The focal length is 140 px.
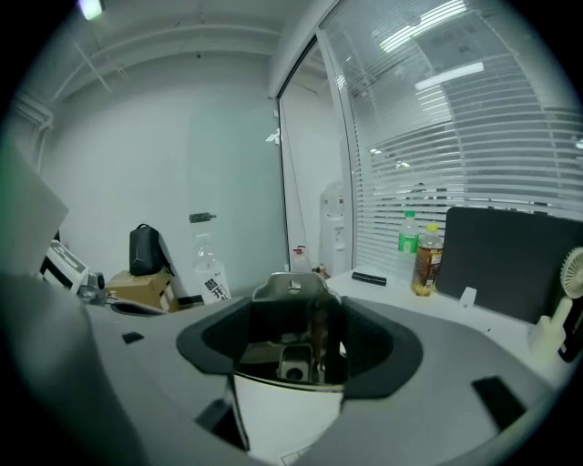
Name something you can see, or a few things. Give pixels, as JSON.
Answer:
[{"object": "cardboard box", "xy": [138, 289]}, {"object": "black backpack", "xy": [145, 250]}]

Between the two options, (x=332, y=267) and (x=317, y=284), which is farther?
(x=332, y=267)

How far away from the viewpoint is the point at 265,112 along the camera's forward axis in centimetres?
120.7

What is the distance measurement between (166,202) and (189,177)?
18.68 inches

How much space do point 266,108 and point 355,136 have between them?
127.4 cm

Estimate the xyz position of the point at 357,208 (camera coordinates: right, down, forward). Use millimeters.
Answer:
(291, -102, 586)

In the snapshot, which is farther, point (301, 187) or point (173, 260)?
point (301, 187)

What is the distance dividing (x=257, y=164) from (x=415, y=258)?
54.16 inches

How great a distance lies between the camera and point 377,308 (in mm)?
73

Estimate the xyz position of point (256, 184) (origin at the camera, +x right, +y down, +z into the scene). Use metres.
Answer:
(-0.355, -0.453, 1.262)

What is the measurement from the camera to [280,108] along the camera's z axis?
49.84 inches

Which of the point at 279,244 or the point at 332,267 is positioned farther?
the point at 332,267

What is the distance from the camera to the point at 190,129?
0.920 meters

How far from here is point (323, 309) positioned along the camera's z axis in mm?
86

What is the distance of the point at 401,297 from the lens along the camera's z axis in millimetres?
309

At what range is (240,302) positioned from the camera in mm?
91

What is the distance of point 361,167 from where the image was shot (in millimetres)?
541

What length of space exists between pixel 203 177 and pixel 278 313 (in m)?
1.338
